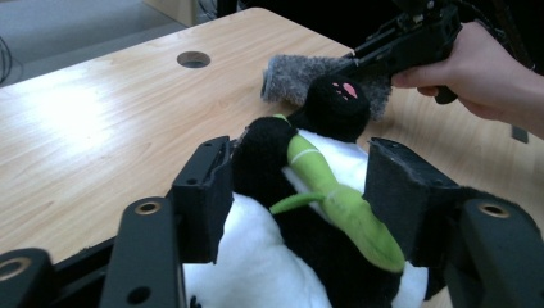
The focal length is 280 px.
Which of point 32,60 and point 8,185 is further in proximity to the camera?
point 32,60

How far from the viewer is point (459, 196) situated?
67mm

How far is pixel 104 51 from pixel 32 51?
0.328 m

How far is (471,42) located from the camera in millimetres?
266

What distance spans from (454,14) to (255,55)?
27.6 centimetres

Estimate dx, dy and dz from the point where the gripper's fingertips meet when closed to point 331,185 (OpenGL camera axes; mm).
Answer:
(20, -14, -31)

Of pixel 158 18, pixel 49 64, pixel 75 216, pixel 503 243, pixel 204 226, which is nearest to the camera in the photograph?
pixel 503 243

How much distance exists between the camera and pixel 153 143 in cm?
29.6

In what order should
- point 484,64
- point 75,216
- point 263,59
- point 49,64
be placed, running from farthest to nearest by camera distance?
point 49,64 → point 263,59 → point 484,64 → point 75,216

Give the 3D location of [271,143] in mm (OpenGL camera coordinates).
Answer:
(0, 6, -163)

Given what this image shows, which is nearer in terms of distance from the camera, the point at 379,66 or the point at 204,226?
the point at 204,226

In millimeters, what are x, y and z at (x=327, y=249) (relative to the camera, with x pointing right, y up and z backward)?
(29, -50, -146)

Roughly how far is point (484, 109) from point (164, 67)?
1.305ft

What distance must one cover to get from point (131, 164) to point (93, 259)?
229 mm

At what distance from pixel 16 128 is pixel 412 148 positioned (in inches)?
17.55

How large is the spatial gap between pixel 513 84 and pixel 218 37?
0.405 meters

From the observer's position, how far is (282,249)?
0.436 feet

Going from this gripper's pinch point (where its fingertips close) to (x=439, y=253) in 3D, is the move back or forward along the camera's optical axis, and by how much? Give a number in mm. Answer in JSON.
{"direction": "back", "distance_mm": 40}

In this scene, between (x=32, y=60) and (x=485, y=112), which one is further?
(x=32, y=60)

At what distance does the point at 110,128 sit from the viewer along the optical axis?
0.301m

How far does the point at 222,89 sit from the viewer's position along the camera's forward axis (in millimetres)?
377

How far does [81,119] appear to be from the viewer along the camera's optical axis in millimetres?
304

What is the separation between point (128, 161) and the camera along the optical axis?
0.905ft

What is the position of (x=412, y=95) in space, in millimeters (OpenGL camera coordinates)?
(221, 92, -436)

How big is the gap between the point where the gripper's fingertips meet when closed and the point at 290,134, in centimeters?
5.7

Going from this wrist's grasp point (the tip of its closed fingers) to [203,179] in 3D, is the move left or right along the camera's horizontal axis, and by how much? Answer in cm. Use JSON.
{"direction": "left", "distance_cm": 2.9}

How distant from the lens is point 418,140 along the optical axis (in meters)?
0.363
